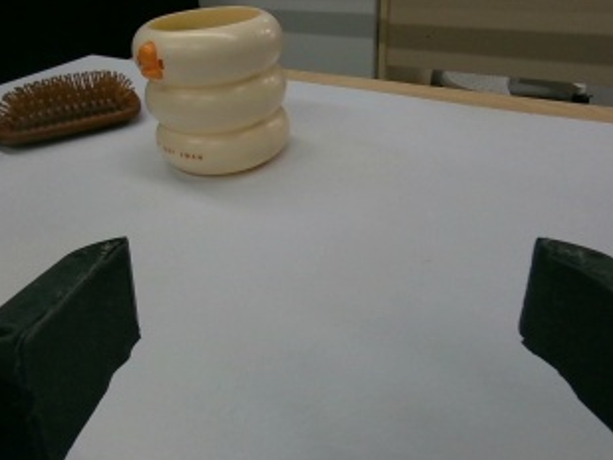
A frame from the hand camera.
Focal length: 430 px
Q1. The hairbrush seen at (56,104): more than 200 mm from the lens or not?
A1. Yes.

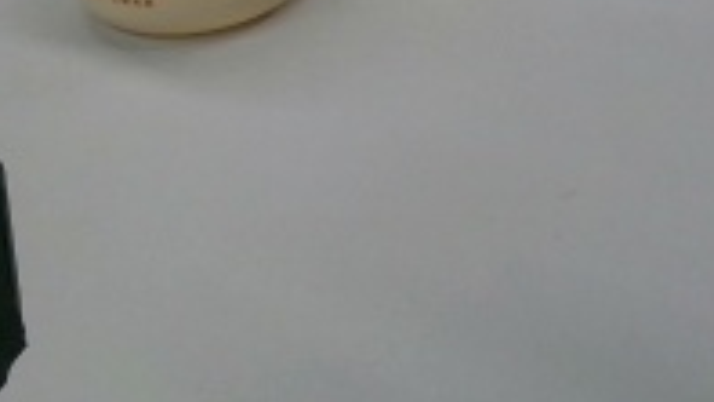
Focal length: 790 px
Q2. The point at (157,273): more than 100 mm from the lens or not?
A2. Yes.

